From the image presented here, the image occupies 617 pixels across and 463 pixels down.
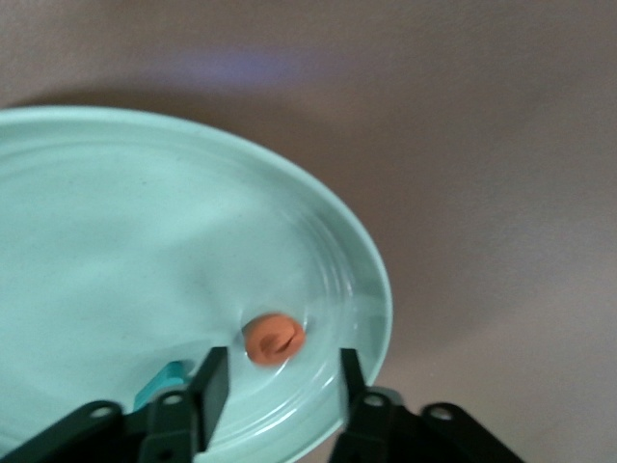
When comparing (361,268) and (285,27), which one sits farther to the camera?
(361,268)

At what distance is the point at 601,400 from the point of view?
310 mm

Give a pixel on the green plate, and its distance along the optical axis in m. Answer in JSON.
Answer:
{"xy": [117, 242], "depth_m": 0.131}

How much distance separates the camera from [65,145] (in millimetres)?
105

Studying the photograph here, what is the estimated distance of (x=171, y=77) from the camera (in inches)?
4.50

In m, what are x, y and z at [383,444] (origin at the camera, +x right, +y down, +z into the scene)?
(0.017, 0.051, 0.089)

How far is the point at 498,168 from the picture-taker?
0.530ft

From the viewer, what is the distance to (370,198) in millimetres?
154

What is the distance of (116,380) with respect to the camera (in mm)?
163

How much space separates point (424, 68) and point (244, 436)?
7.65 inches

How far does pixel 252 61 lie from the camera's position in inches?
4.62

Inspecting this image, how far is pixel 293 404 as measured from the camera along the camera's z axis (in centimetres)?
19.2

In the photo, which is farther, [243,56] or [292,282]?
[292,282]

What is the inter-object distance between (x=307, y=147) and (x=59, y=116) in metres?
0.076

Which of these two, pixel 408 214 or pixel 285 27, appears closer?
pixel 285 27

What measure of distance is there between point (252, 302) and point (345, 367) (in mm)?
47

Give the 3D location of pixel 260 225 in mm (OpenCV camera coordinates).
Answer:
(-19, -3, 139)

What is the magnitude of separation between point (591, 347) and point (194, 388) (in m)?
0.275
